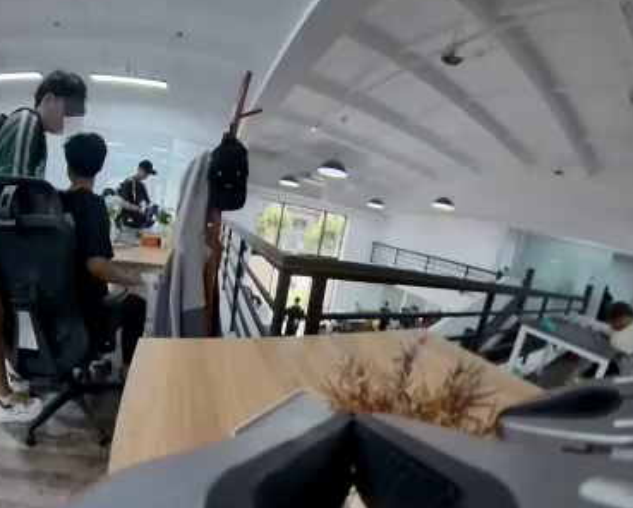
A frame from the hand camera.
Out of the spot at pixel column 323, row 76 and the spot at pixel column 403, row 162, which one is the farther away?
the spot at pixel column 403, row 162
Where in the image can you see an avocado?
no avocado in view
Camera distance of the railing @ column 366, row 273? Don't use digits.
one hundred twelve centimetres
